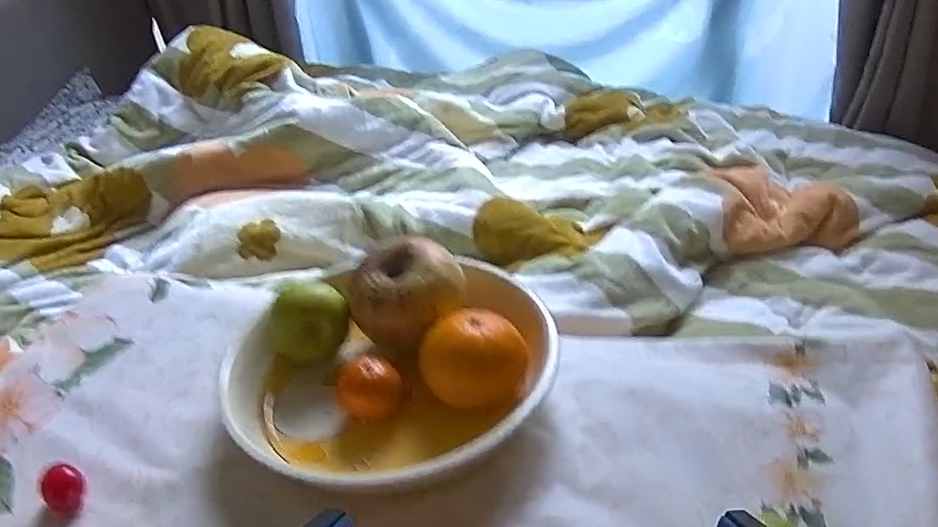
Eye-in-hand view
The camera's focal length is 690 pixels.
To swap the orange at [472, 354] and the green apple at [312, 317], which way should someone at the camera slide the orange at [472, 354], right or left?

left

Is it untrue that the green apple at [312, 317] is not right of the orange at [472, 354]?

no

